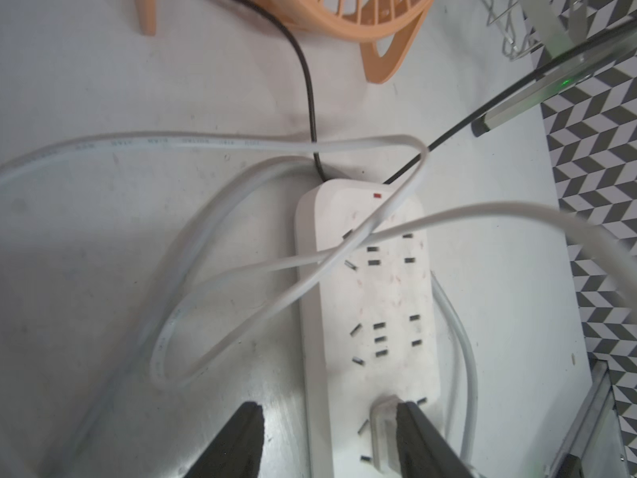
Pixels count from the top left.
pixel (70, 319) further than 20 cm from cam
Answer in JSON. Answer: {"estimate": false}
